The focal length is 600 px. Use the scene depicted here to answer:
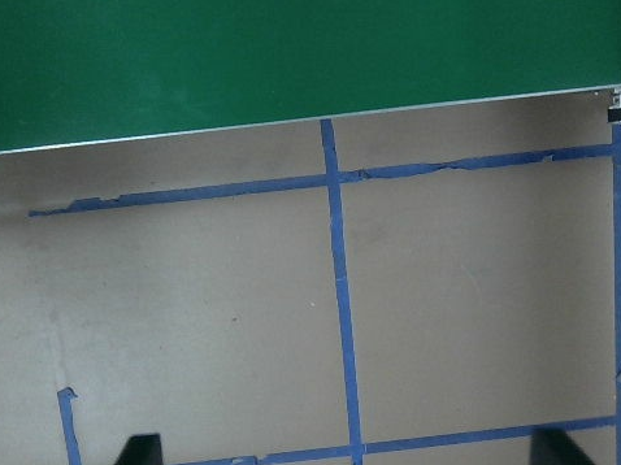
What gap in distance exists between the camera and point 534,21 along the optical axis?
0.412 meters

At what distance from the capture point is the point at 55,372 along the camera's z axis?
514mm

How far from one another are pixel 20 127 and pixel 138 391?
244 mm

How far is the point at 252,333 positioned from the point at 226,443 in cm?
10.5

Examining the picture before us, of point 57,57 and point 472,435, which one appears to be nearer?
point 57,57

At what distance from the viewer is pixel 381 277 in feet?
1.684

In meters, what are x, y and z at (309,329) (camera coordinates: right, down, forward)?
(-0.001, 0.083, 0.518)

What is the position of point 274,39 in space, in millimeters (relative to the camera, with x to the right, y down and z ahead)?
(-24, -131, 406)

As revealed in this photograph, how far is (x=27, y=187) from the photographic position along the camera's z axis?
48.6 cm

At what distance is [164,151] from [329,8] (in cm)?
17.7

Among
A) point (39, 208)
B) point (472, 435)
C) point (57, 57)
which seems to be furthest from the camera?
point (472, 435)

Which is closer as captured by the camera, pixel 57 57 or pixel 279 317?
pixel 57 57

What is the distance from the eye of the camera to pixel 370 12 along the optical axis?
15.98 inches

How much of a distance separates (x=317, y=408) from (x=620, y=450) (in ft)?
0.918

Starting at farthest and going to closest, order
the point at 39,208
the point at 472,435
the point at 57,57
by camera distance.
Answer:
the point at 472,435 > the point at 39,208 > the point at 57,57

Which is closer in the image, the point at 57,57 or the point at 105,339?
the point at 57,57

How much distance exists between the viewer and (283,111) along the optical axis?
0.411 metres

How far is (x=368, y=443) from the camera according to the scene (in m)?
0.539

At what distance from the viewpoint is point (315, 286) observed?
1.679 feet

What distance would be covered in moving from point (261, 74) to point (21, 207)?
23.6 cm

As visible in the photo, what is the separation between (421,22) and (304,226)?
0.185m

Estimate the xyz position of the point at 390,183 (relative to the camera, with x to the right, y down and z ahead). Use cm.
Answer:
(6.6, -4.0, 49.9)

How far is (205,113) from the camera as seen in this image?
1.344 ft
